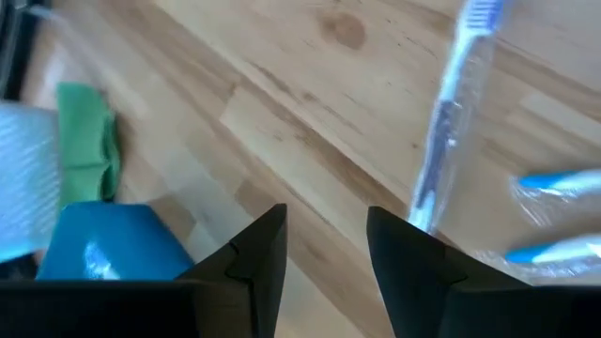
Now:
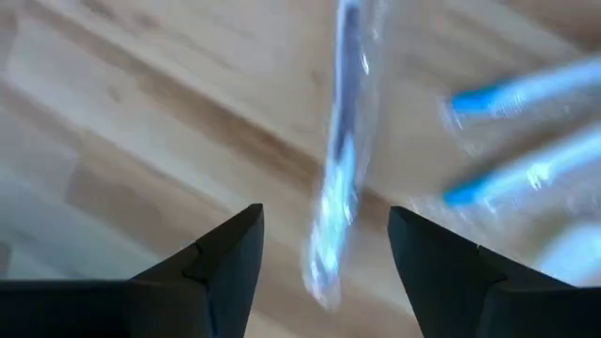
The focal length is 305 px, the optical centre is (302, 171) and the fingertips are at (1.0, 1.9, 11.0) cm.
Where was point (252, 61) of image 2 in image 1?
[371, 130]
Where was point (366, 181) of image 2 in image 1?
[440, 227]
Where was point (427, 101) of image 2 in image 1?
[499, 177]
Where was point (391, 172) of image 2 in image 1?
[463, 228]
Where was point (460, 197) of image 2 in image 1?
[521, 257]
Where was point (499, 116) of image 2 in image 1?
[566, 197]
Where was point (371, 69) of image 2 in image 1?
[456, 146]
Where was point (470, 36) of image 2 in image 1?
[542, 132]
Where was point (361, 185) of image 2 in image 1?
[435, 229]
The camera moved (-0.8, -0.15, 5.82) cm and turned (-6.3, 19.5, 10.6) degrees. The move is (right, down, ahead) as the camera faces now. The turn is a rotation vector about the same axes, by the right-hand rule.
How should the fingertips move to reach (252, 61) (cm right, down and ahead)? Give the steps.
Match in image 1: (371, 130)
Lens distortion: small
With the camera's turn undone = (371, 130) rotated by (6.3, -19.5, -10.6) degrees = (255, 93)
Disparity in y = 93 - 61 = 32 px
Pixels from centre = 93 - 171 = -78 px
Depth = (focal length * move down - pixels from centre * move ahead) / disparity = (305 * (-0.15) - (-78) * 5.82) / 32 = (-45.75 - (-453.96)) / 32 = 408.21 / 32 = 12.8 cm
Right of the camera = (x - centre x) * depth / focal length = (252 - 302) * 12.8 / 305 = -2.1 cm
Down from the camera = (y - centre y) * depth / focal length = (61 - 171) * 12.8 / 305 = -4.6 cm
Offset = (right, down, depth) - fingertips = (-2.1, -4.6, 12.8) - (1.0, 1.9, 11.0) = (-3.1, -6.5, 1.8) cm
Between the fingers? no
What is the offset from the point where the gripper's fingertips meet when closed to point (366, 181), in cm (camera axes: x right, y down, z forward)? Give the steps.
Match in image 1: (440, 227)
Lens distortion: small
With the camera's turn undone = (440, 227) rotated by (6.3, -19.5, -10.6) degrees = (332, 175)
Disparity in x = 332 - 366 = -34 px
Pixels from centre = 332 - 302 = 30 px
Depth = (focal length * move right - pixels from centre * move ahead) / disparity = (305 * (-0.8) - 30 * 5.82) / (-34) = (-244 - 174.6) / (-34) = -418.6 / (-34) = 12.3 cm
Right of the camera = (x - centre x) * depth / focal length = (366 - 302) * 12.3 / 305 = 2.6 cm
Down from the camera = (y - centre y) * depth / focal length = (181 - 171) * 12.3 / 305 = 0.4 cm
Offset = (right, down, depth) - fingertips = (2.6, 0.4, 12.3) - (1.0, 1.9, 11.0) = (1.6, -1.5, 1.3) cm
Between the fingers? no
